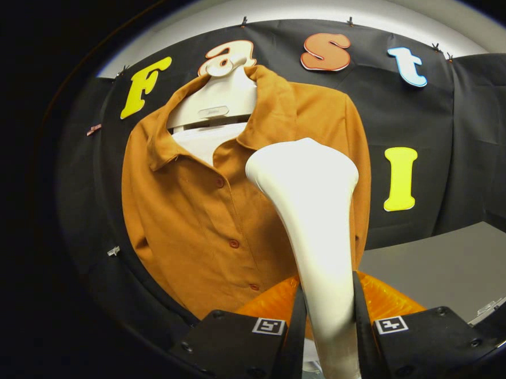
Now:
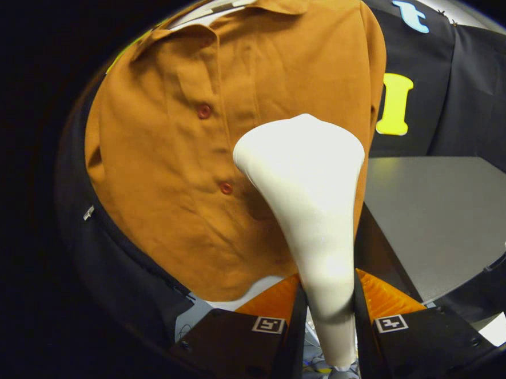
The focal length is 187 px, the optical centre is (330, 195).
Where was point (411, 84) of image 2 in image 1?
[415, 154]
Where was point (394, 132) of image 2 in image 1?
[401, 207]
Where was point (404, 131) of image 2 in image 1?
[411, 205]
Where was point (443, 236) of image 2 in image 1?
hidden
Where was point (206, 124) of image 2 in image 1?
[236, 248]
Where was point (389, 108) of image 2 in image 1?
[395, 184]
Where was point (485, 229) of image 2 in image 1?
[464, 305]
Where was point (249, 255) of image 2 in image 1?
hidden
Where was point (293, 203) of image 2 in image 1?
moved
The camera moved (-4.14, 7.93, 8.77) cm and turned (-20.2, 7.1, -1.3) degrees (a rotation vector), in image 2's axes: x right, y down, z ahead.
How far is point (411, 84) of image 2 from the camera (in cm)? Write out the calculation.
Match in image 1: (415, 154)
Lens distortion: too large to triangulate
Estimated depth ≈ 62.3 cm
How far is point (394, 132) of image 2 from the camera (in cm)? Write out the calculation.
Match in image 1: (401, 207)
Lens distortion: too large to triangulate
Estimated depth ≈ 76.6 cm
